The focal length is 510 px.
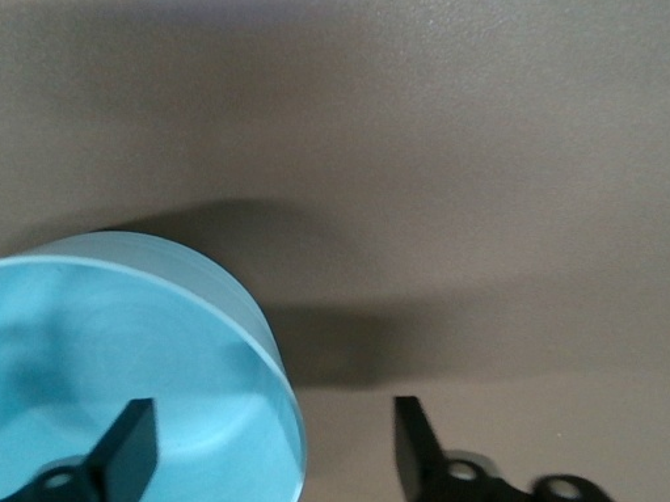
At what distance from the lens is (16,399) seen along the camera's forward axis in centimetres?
17.7

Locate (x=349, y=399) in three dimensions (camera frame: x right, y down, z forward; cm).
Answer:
(0.5, 5.7, 19.7)

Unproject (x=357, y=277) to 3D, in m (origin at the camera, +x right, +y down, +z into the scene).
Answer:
(0.007, 0.009, 0.177)

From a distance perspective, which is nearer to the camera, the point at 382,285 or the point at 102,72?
the point at 102,72

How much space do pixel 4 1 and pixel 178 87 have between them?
5.4 cm

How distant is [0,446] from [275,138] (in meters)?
0.142

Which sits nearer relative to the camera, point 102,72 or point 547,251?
point 102,72

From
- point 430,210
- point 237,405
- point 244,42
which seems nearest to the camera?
point 244,42

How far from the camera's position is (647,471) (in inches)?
8.55

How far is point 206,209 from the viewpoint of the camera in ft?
0.541

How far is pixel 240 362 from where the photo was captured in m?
0.183

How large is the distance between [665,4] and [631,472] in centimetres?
17.9

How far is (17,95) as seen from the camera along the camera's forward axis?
147 mm

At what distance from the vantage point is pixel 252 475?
17.3 centimetres

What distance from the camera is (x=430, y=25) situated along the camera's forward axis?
146 millimetres

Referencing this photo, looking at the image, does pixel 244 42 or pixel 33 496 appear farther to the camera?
pixel 244 42

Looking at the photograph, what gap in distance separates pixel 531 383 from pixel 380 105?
0.120 meters

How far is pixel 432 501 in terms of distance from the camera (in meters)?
0.102

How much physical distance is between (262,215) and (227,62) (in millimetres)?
49

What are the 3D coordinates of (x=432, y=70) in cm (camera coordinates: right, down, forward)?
(2.9, -5.4, 15.1)

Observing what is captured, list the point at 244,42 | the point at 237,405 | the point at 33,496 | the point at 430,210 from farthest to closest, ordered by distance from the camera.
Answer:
the point at 237,405 → the point at 430,210 → the point at 244,42 → the point at 33,496

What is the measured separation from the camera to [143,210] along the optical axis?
0.164m

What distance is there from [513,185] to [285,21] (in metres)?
0.088
